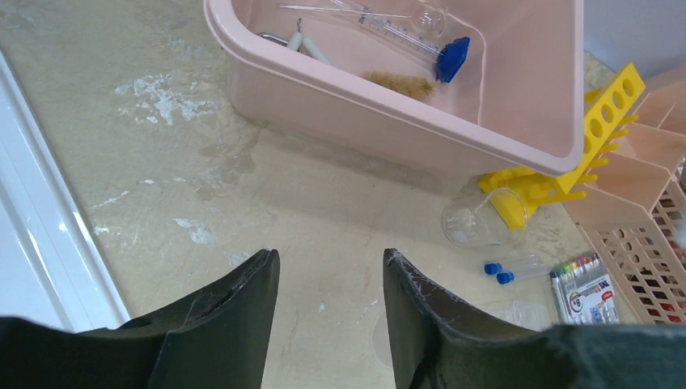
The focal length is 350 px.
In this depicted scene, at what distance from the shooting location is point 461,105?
40.4 centimetres

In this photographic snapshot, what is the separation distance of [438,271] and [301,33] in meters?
0.286

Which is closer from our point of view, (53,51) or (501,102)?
(53,51)

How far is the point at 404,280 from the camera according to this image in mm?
104

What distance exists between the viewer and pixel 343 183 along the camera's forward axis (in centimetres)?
34.9

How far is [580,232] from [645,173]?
0.353 feet

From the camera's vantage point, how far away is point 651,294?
0.461 m

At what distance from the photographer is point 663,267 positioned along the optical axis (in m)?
0.426

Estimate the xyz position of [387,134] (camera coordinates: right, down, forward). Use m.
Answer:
(0.031, -0.049, 0.274)

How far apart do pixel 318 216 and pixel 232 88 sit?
0.445 feet

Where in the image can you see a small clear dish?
(483, 219)

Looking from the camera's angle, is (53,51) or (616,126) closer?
(53,51)

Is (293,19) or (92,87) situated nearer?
(92,87)

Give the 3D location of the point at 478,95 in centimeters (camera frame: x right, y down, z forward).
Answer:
(14.6, -11.5, 38.7)

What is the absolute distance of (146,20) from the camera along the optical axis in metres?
0.299

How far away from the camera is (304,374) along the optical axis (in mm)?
305

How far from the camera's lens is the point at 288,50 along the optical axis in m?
0.189

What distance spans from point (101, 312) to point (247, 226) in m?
0.121
